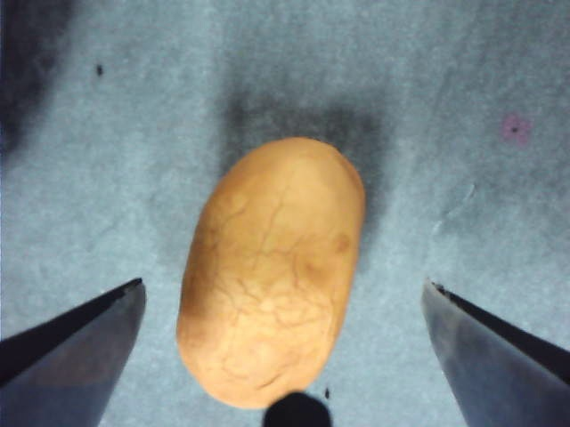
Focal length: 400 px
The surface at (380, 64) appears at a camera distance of 152mm.
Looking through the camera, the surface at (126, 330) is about 113mm away.
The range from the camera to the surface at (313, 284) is 115mm.
